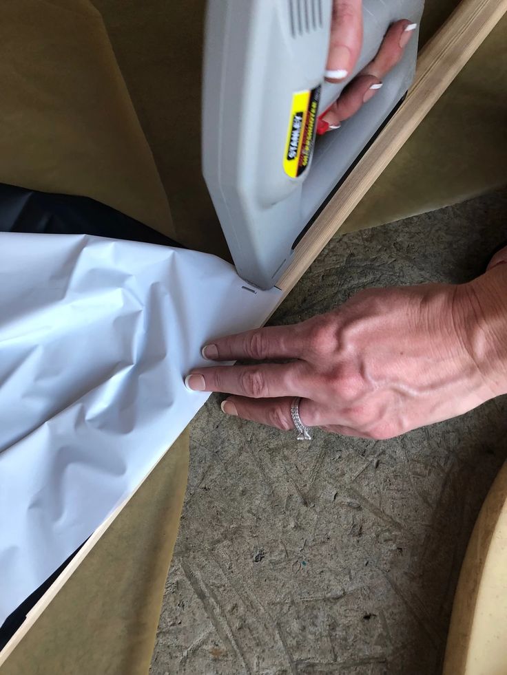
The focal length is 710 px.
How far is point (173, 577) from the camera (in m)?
0.432
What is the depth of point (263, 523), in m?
0.439
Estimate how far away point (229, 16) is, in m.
0.266
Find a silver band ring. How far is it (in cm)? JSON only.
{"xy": [298, 422], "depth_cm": 37.6}
